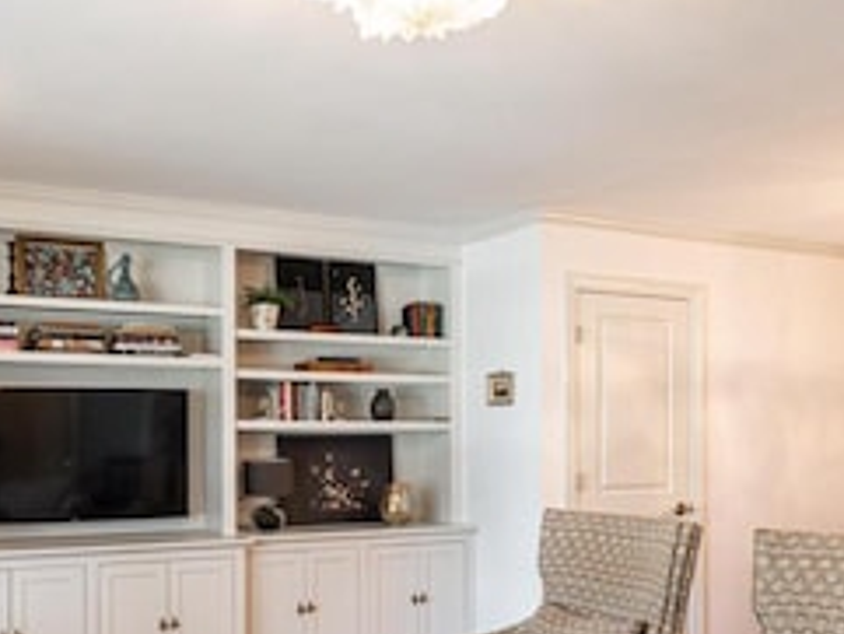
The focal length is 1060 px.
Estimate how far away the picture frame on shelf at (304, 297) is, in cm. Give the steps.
Endpoints: (301, 257), (301, 329)
Physical span ~ 35.8 cm
Apparent span = 329 - 257 = 72 px
Distance from the camera = focal length * physical span / apparent span = 1060 * 35.8 / 72 = 527.1 cm
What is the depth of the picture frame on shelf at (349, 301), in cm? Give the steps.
Endpoints: (351, 261), (351, 333)
Physical span ~ 36.6 cm
Apparent span = 333 - 261 = 72 px
Distance from the camera = focal length * physical span / apparent span = 1060 * 36.6 / 72 = 538.8 cm
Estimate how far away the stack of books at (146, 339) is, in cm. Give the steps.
Endpoints: (106, 339), (182, 342)
Physical span ~ 34.4 cm
Apparent span = sqrt((182 - 106)**2 + (342 - 339)**2) = 76 px
Distance from the camera = focal length * physical span / apparent span = 1060 * 34.4 / 76 = 479.8 cm
